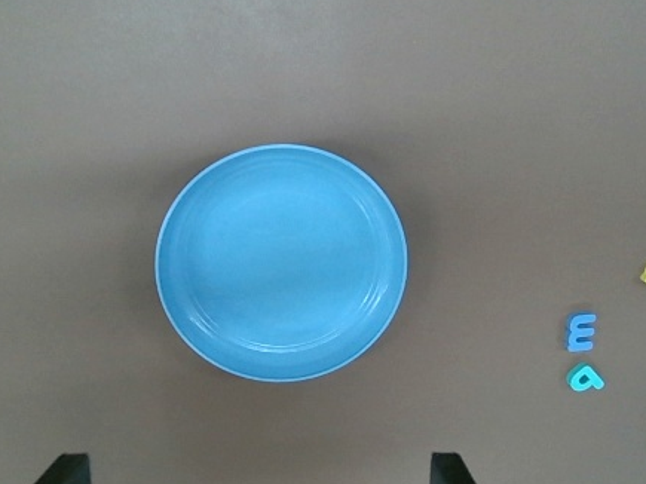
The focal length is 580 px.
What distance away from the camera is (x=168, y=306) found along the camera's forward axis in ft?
1.47

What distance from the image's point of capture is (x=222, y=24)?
41.8 cm

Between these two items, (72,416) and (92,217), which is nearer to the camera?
(92,217)

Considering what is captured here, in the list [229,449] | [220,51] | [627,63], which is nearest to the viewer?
[220,51]

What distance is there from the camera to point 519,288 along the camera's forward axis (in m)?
0.51

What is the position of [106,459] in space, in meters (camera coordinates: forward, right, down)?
(0.506, -0.196, 0.196)

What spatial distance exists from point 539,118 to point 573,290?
15.8 cm

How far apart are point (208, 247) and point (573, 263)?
0.32 meters

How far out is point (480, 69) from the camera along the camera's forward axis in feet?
1.48

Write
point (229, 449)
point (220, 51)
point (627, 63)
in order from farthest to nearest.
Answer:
1. point (229, 449)
2. point (627, 63)
3. point (220, 51)

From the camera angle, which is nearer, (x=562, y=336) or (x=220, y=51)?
(x=220, y=51)

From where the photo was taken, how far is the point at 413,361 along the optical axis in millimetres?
517

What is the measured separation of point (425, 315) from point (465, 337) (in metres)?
0.04

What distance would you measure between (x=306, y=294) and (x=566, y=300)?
0.23m

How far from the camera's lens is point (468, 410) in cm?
53.9

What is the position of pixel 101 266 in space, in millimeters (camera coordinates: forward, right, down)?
(457, -179, 20)

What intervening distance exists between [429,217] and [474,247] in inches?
1.92

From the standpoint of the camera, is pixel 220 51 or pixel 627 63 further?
pixel 627 63

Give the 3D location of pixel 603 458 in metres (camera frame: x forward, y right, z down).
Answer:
(0.576, 0.278, 0.214)

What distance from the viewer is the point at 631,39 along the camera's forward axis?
46.0 cm

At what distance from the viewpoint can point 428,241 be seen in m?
0.49

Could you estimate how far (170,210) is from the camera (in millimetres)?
427

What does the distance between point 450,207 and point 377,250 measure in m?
0.07
